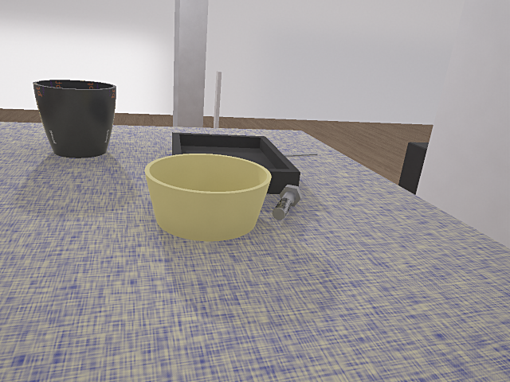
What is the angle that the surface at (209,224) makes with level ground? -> about 78 deg
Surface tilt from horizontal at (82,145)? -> about 75 deg
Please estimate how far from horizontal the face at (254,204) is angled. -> about 78 deg
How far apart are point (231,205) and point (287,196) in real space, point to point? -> about 3.5 inches
